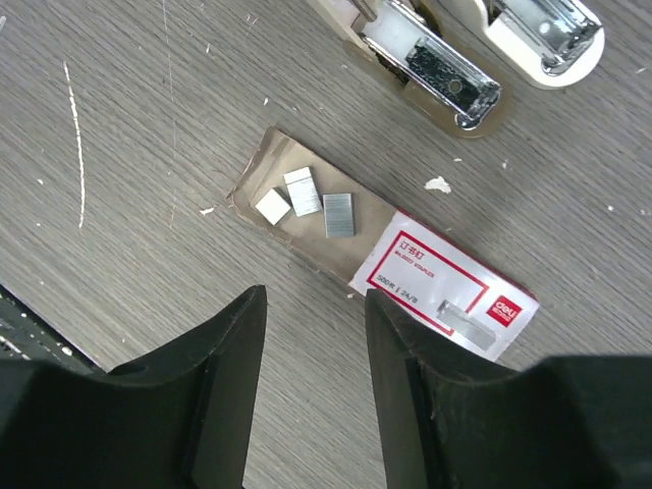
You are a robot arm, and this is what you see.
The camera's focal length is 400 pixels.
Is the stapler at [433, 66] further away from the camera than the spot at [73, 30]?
no
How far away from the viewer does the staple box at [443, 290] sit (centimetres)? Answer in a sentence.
From the viewpoint of this photo, the staple box at [443, 290] is 16.5 cm away.
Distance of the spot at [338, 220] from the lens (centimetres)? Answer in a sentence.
The distance between the lens and the spot at [338, 220] is 17.5 cm.
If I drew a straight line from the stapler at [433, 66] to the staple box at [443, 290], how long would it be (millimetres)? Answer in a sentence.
A straight line from the stapler at [433, 66] to the staple box at [443, 290] would be 87 mm long.
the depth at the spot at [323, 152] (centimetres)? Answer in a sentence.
Seen from the camera, the spot at [323, 152] lies at a depth of 17.5 cm.
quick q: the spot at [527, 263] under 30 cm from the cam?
yes
